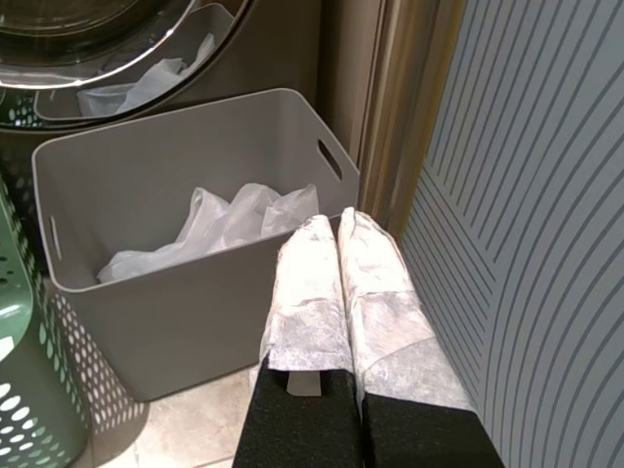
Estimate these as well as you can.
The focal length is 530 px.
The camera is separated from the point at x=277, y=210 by 66 cm.
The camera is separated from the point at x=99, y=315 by 51 cm.
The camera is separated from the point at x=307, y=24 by 68 cm.
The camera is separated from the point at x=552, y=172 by 28 cm.
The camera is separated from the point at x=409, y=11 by 24 cm.
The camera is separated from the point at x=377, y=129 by 32 cm.
